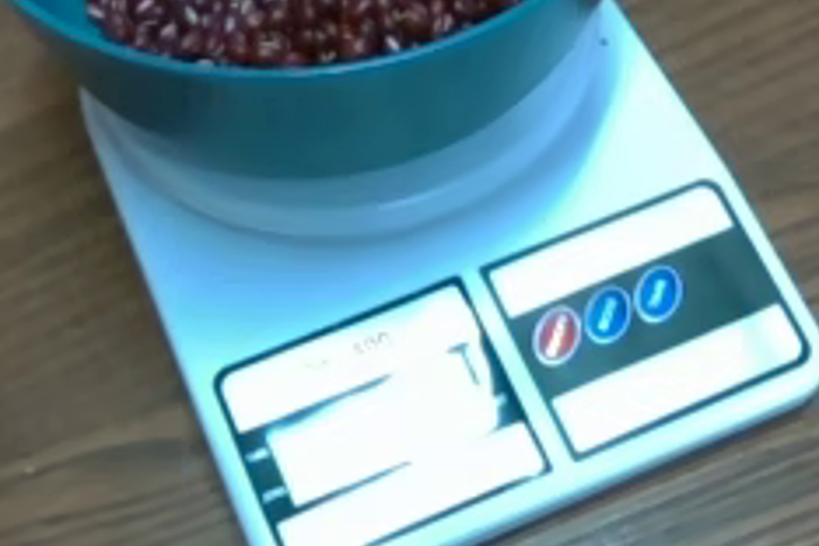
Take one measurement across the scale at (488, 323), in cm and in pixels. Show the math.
Real size ~ 15.2 cm
Edges: (180, 365), (709, 142)
Size in the image = sqrt((709 - 180)**2 + (365 - 142)**2) = 574 px
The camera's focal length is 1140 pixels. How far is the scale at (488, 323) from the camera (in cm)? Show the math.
Distance from the camera = focal length * real size / size in the image = 1140 * 15.2 / 574 = 30.2 cm
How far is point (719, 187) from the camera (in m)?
0.300
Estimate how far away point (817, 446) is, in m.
0.292
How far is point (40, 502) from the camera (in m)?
0.295
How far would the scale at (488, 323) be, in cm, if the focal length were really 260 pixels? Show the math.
Distance from the camera = focal length * real size / size in the image = 260 * 15.2 / 574 = 6.9 cm
